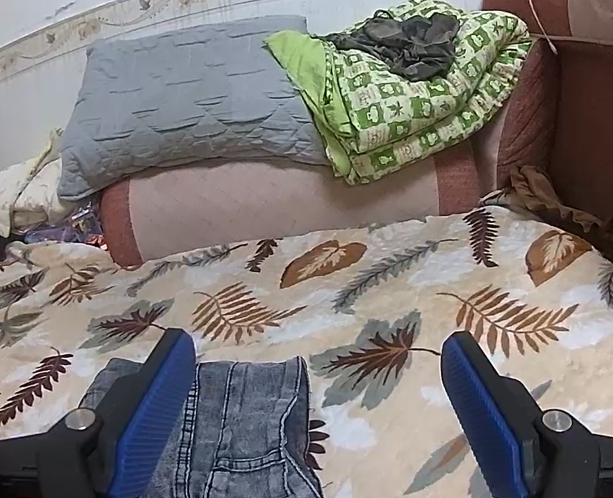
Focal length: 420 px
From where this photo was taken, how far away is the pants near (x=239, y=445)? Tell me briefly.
It's 0.340 m away.

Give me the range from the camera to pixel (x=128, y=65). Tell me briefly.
Somewhere near 0.848 m.

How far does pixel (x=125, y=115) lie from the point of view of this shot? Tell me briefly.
Estimated at 0.787 m.

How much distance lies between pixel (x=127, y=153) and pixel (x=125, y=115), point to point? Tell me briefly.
Best guess: 0.083 m.

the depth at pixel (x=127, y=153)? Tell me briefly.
0.791 m, roughly.

